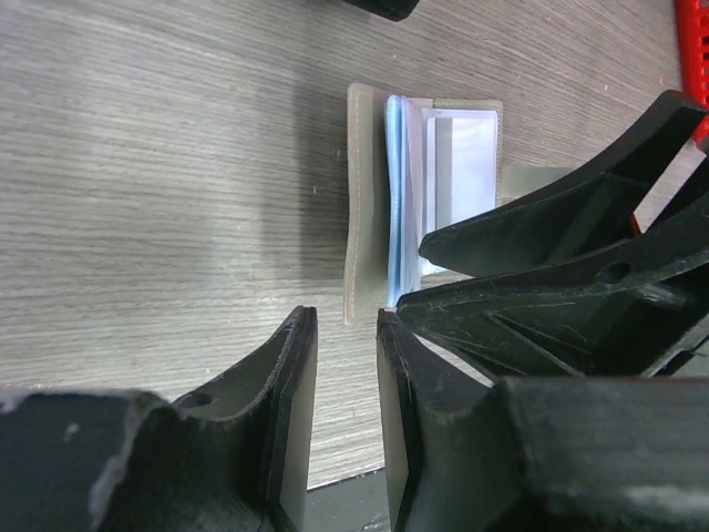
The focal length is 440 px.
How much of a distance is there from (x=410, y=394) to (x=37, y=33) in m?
0.173

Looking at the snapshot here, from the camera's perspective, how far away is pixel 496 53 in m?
0.272

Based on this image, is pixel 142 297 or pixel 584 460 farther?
pixel 142 297

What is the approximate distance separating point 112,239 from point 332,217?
0.103 meters

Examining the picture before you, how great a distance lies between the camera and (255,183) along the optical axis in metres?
0.201

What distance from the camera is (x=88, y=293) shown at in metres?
0.172

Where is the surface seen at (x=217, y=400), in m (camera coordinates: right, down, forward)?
(-0.024, 0.023, 0.074)

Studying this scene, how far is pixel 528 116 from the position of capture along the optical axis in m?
0.301

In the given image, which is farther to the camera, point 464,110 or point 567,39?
point 567,39

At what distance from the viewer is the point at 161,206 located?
181mm

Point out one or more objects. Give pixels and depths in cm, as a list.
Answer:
- holder (370, 244): 20.6 cm

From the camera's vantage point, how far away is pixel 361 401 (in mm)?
265

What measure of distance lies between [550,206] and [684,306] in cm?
7.0

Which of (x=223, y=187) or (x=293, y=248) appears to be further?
(x=293, y=248)

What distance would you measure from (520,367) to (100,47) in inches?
7.80

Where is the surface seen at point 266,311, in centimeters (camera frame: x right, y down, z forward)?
(-4.5, 2.2, 21.7)

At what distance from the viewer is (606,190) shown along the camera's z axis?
0.570ft

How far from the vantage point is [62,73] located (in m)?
0.154
